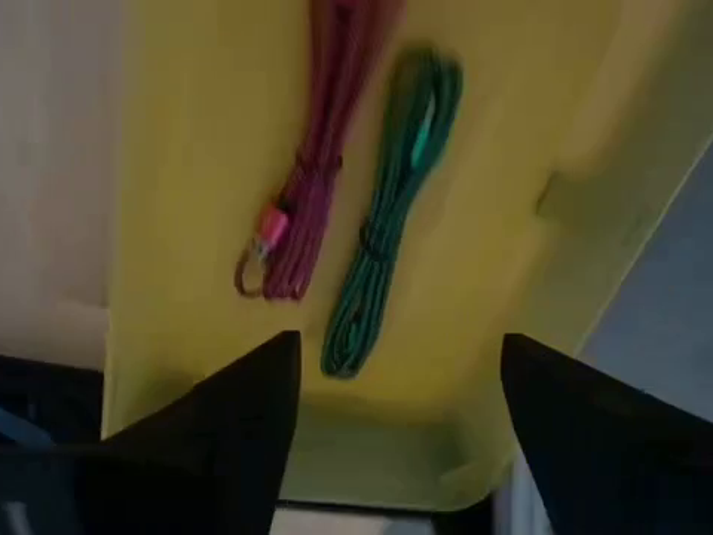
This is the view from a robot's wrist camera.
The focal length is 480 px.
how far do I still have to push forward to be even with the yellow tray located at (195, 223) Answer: ~4.6 inches.
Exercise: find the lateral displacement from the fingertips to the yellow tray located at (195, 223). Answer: Left 3.4 inches.
